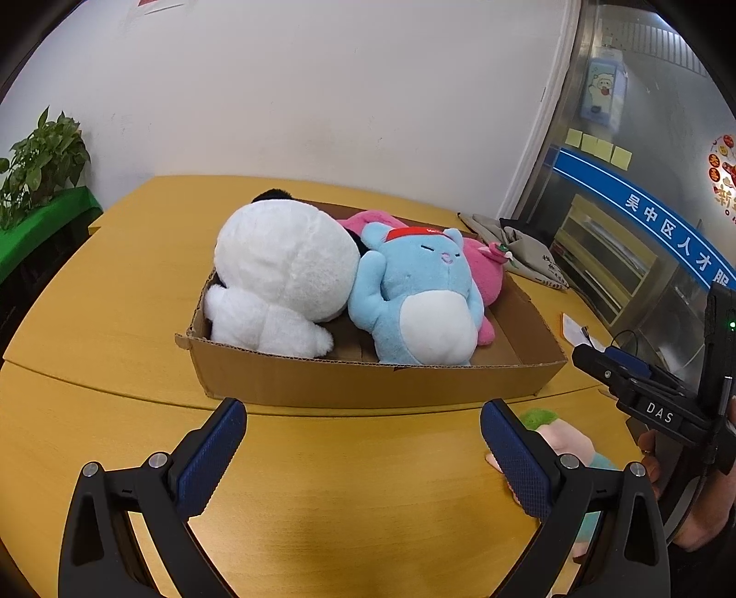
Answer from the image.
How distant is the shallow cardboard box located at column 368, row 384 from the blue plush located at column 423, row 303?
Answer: 3.6 inches.
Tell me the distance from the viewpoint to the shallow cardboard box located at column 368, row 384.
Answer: 9.1 inches.
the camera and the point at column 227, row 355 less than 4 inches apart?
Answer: Nope.
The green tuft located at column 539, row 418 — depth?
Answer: 9.8 inches.
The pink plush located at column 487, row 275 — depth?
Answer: 14.2 inches.
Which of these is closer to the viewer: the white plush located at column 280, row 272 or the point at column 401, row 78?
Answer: The white plush located at column 280, row 272.
